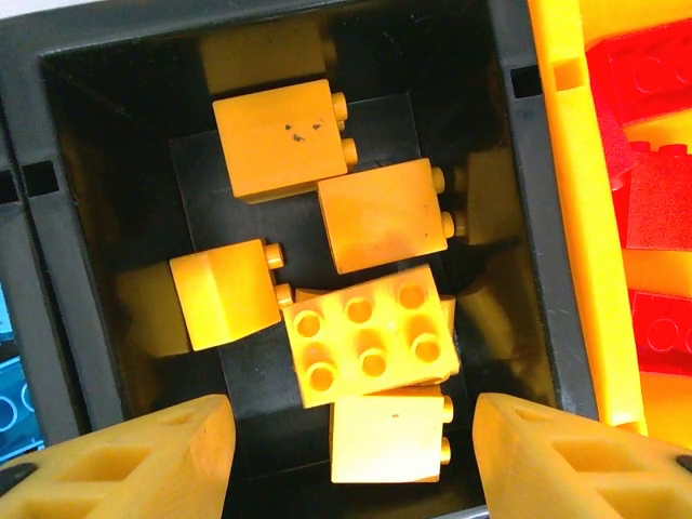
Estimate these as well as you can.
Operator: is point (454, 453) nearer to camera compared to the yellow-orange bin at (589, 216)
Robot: No
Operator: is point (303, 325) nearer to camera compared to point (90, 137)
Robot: No
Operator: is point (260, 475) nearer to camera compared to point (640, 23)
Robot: No
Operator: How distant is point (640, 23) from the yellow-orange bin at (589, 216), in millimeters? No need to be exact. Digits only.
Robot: 101
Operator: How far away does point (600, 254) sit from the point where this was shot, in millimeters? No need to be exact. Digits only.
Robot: 100
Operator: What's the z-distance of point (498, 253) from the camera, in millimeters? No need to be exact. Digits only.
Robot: 120
